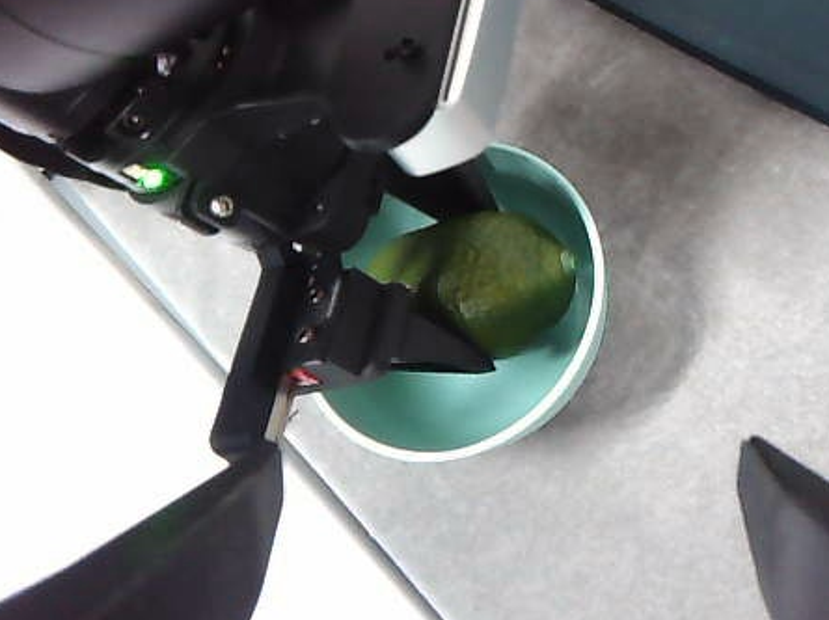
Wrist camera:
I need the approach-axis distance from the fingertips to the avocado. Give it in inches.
Something like 6.0 inches.

